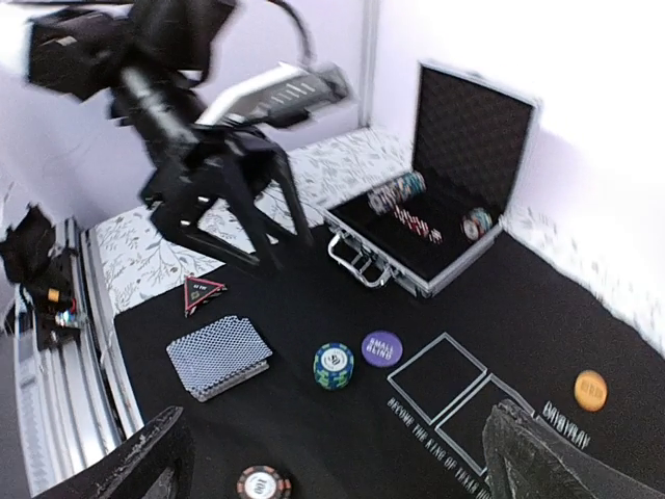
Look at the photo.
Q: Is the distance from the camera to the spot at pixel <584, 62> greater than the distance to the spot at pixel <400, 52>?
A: no
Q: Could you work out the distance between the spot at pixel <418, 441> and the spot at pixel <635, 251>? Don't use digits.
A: nineteen inches
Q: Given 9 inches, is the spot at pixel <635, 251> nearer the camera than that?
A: no
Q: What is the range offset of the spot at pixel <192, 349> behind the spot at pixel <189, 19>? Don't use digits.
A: seven inches
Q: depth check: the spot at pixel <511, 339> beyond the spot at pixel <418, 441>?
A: yes
